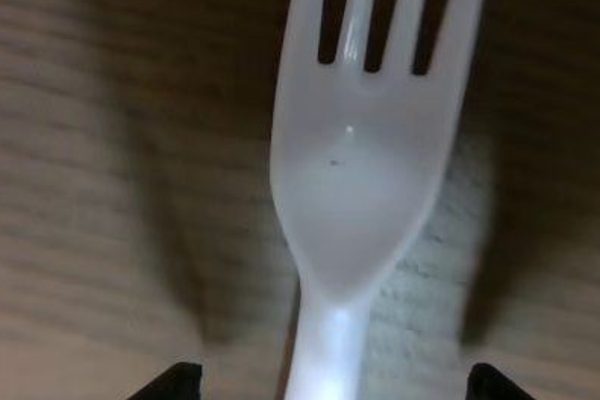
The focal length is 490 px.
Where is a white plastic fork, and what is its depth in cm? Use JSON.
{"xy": [362, 123], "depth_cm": 6.6}
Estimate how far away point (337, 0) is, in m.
0.062
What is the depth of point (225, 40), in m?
0.068
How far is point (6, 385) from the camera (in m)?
0.115
